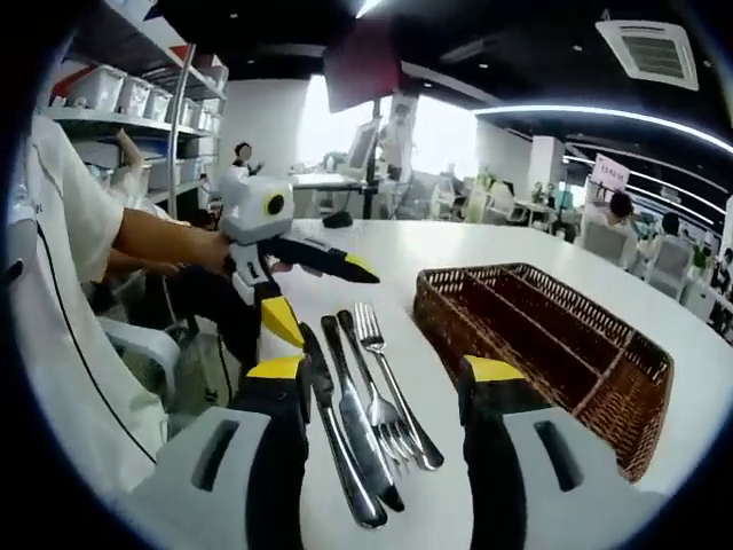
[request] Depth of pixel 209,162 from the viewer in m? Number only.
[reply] 2.70
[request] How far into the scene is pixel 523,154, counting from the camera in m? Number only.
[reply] 4.93
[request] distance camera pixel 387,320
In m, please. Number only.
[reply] 0.29
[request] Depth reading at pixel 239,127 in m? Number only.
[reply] 3.45
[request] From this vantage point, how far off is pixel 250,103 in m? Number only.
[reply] 3.38
